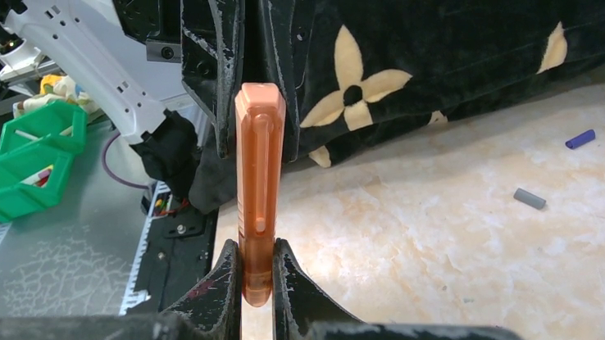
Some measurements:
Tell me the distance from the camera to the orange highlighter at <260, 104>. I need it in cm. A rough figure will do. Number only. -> 9
